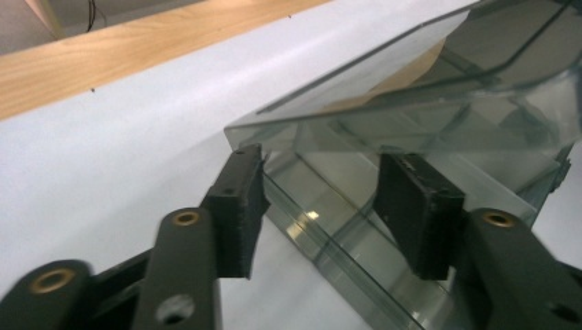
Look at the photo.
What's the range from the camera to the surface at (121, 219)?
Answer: 16.4 cm.
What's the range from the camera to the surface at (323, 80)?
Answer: 25.9 cm.
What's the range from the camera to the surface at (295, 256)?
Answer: 16.7 cm.
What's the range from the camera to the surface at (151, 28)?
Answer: 30.2 cm.
